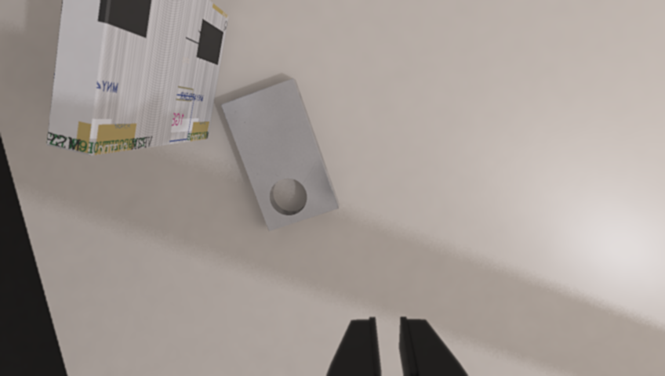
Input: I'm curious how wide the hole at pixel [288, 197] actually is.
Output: roughly 25 millimetres
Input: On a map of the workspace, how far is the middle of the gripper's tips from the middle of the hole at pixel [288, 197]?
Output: roughly 53 millimetres
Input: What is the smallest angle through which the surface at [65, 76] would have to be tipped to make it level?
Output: roughly 0 degrees
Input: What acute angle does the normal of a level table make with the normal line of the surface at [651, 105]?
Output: roughly 0 degrees
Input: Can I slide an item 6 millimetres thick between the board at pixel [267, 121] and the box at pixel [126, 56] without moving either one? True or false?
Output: true
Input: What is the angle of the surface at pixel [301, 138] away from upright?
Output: roughly 90 degrees
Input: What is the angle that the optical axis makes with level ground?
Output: roughly 80 degrees
